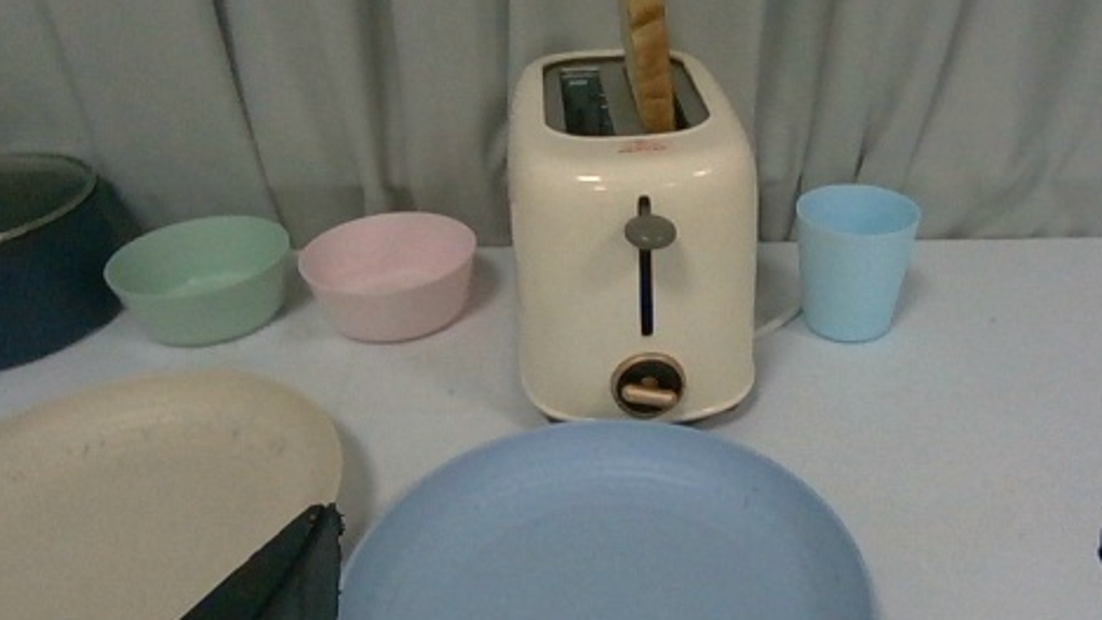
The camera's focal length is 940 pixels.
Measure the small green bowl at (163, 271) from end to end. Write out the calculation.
Actual size ~ 10.4 cm
Edges: (121, 298), (286, 265)
Size in pixels = sqrt((286 - 121)**2 + (298 - 265)**2) = 168 px
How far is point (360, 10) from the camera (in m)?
0.616
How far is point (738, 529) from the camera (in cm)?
45.0
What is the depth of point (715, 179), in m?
0.461
